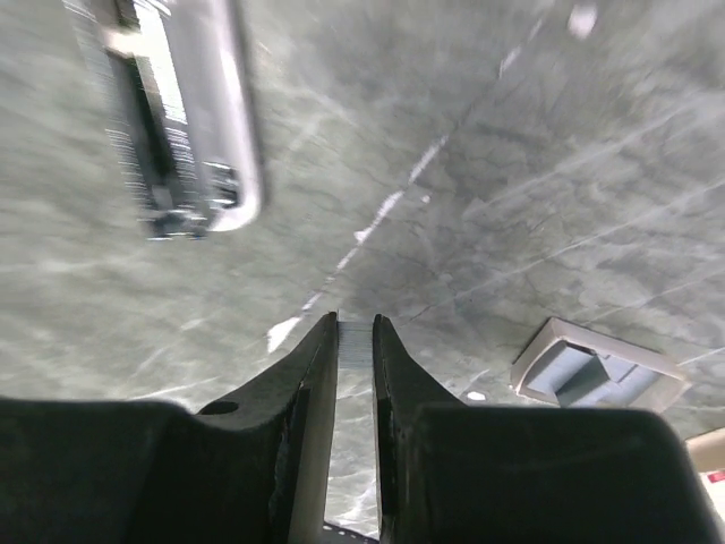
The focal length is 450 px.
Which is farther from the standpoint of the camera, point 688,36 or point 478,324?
point 478,324

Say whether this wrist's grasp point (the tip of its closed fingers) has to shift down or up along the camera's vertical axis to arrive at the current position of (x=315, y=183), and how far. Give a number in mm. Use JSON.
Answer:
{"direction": "up", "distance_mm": 45}

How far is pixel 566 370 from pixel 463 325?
1.61 inches

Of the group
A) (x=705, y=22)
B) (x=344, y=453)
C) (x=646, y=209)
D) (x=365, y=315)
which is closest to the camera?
(x=705, y=22)

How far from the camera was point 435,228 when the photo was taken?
14.7 centimetres

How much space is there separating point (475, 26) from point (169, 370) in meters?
0.172

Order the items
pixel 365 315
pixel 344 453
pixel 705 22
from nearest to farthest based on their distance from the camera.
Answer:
1. pixel 705 22
2. pixel 365 315
3. pixel 344 453

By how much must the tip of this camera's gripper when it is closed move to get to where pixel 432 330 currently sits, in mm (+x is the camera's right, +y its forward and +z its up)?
(29, 23, -5)

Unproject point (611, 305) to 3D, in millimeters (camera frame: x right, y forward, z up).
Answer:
(88, 162, -13)

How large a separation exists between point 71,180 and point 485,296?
144 mm

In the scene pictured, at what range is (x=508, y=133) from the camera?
0.128 m

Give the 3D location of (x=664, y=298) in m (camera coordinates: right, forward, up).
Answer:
(0.106, 0.160, -0.010)

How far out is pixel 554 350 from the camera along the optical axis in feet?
0.522

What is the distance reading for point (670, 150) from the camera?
129mm

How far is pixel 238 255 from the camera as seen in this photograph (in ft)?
0.510

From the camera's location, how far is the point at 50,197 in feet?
0.475

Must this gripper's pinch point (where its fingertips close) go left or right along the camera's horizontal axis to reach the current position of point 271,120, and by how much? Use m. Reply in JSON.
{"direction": "left", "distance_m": 0.023}

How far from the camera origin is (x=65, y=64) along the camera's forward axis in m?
0.121

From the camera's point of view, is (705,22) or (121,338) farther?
(121,338)

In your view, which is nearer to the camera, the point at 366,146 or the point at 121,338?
the point at 366,146

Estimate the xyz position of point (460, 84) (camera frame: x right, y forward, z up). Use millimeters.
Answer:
(24, 121, 50)

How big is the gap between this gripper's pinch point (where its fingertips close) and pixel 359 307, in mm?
18

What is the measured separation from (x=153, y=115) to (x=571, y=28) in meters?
0.105

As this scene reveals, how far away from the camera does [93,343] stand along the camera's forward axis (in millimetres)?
183

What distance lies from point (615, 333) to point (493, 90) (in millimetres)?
107

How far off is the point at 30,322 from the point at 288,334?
10.4 centimetres

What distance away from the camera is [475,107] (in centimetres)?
12.4
